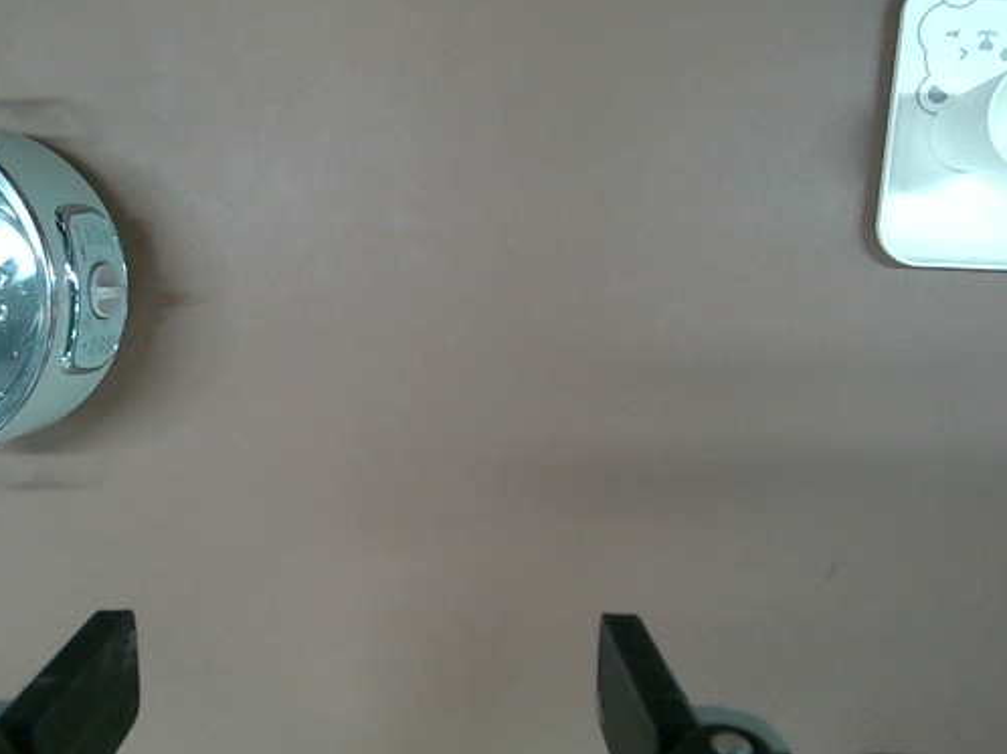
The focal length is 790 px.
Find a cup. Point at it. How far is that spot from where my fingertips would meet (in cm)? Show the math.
Where the fingertips would meet: at (367, 656), depth ≈ 16.4 cm
Cup: at (997, 128), depth ≈ 51.7 cm
Ahead = object depth - fingertip depth = 51.7 - 16.4 = 35.3 cm
Right of the fingertips ≈ 39.7 cm
Down from the fingertips ≈ -21.7 cm
Straight-line distance = √(ahead² + right² + down²) = √(35.3² + 39.7² + (-21.7)²) = 57.4 cm
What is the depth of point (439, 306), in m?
0.636
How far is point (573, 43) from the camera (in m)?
0.605
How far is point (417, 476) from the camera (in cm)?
65.6
